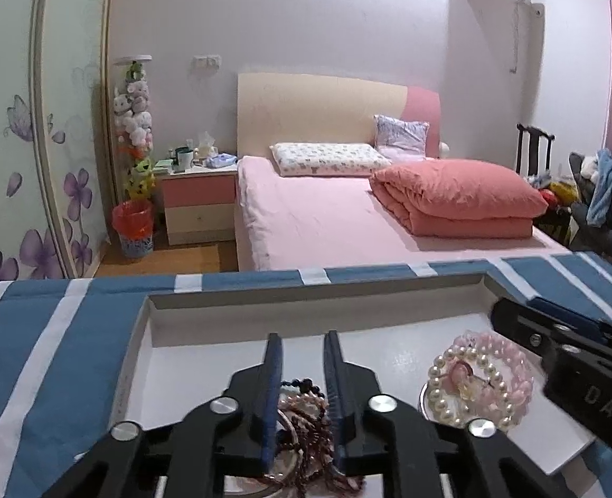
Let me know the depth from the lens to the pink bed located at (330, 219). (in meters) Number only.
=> 1.25
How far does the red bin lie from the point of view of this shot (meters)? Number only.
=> 1.66
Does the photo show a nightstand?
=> yes
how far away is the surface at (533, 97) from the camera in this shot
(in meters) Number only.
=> 2.26
